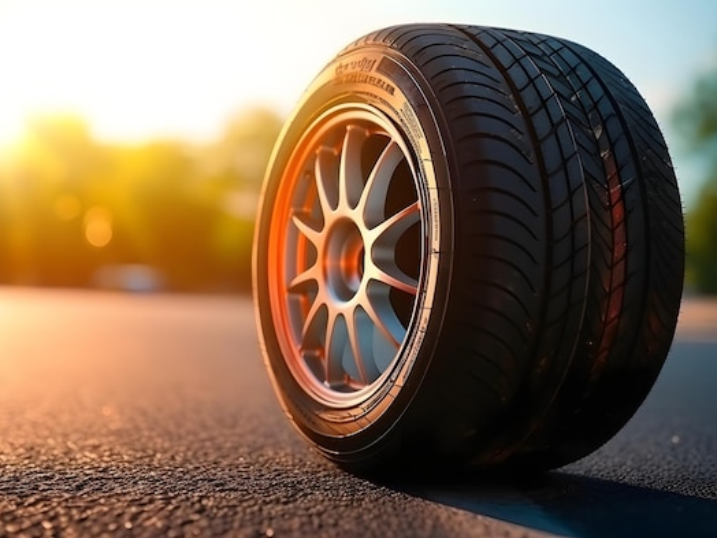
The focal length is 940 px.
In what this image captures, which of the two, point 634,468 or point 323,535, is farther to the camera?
point 634,468

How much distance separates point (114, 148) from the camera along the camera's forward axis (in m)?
57.8

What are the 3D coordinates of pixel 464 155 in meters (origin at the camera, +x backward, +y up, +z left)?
(-2.35, 0.28, -0.26)

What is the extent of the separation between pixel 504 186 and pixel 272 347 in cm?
122

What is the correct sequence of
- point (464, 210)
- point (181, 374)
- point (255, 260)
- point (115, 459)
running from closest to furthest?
point (464, 210) < point (115, 459) < point (255, 260) < point (181, 374)

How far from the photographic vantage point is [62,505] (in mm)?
2153

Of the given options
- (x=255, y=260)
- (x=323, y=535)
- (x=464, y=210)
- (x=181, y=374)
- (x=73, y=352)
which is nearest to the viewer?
(x=323, y=535)

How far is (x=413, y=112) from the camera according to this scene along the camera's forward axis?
98.8 inches

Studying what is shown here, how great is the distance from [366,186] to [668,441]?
1777mm

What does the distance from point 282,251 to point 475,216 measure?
1186 millimetres

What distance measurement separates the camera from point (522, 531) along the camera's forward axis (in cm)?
207

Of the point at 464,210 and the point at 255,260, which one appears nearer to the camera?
the point at 464,210

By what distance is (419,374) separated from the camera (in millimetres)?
2341

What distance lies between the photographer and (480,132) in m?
2.36

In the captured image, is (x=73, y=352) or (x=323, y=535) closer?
(x=323, y=535)

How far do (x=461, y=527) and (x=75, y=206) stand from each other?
4867 centimetres

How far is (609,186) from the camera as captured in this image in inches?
96.5

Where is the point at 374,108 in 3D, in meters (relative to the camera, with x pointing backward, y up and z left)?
(-2.76, 0.47, -0.05)

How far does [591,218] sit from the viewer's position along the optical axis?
2368 mm

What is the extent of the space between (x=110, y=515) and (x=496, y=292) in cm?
103

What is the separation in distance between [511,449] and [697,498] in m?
0.52

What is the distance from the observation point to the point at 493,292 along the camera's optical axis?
227 cm

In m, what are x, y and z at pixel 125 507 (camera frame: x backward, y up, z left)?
(-2.14, -0.55, 0.54)
